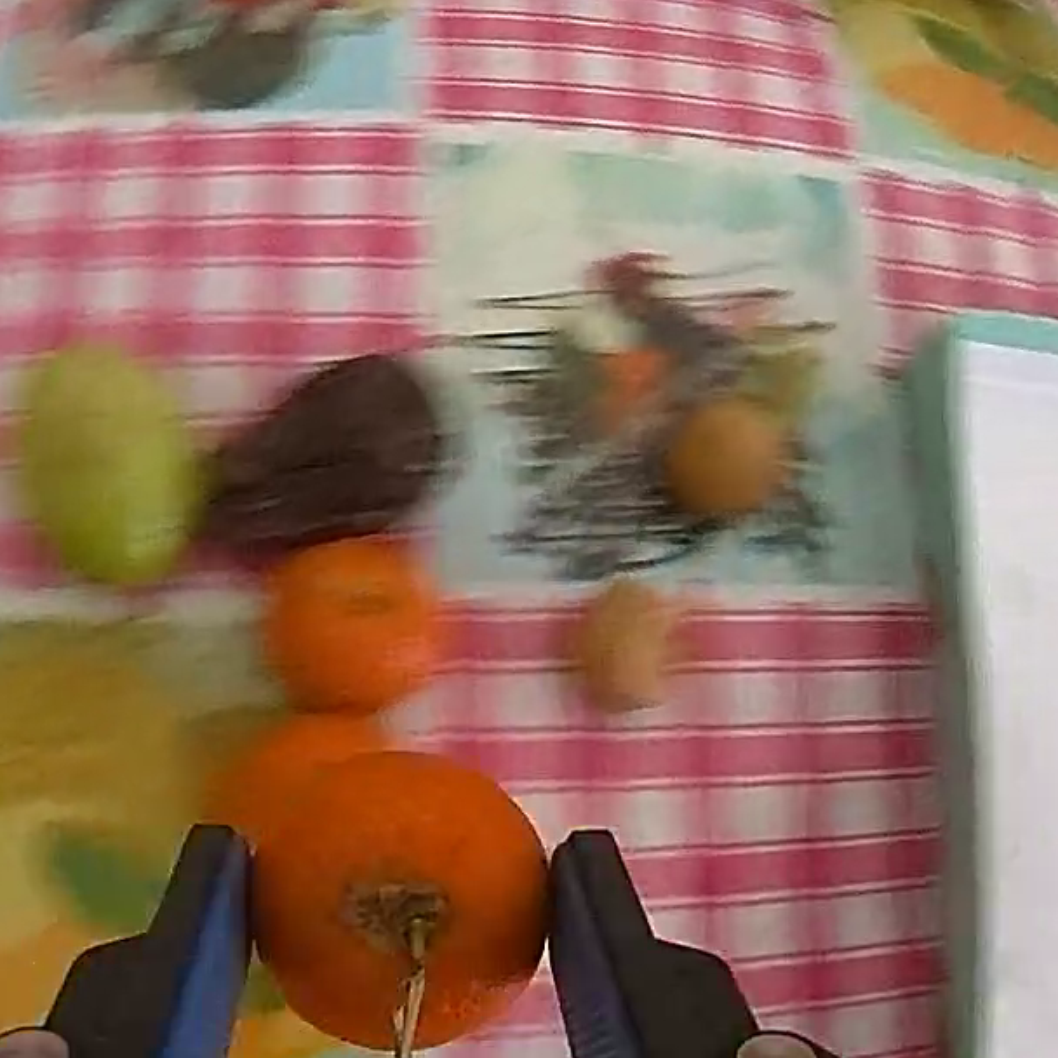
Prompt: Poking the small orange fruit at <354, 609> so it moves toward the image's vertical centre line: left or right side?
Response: Left.

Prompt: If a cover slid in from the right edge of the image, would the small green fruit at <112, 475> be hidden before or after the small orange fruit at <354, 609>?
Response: After.

